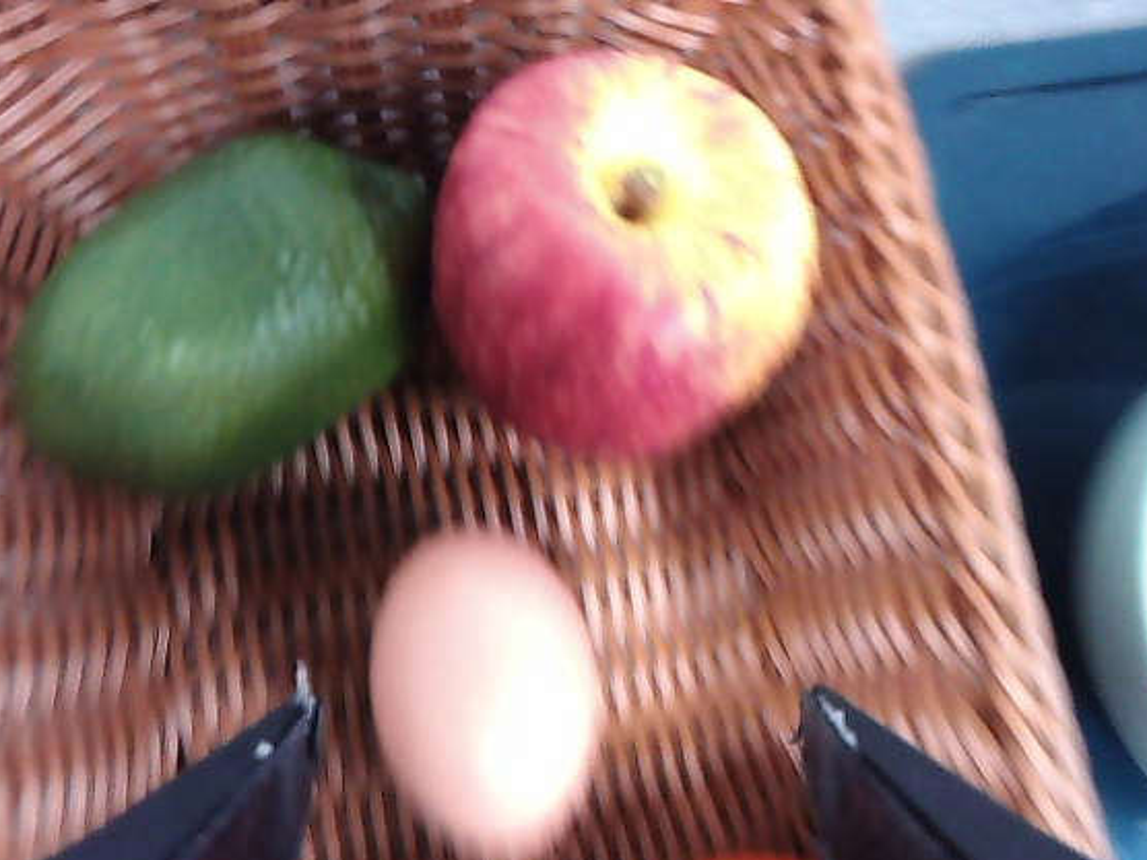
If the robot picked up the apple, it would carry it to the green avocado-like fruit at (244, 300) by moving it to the left in the frame.
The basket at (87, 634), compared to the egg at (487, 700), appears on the left side in the image.
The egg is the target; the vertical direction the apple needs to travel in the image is down.
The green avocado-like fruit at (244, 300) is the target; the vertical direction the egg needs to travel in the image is up.
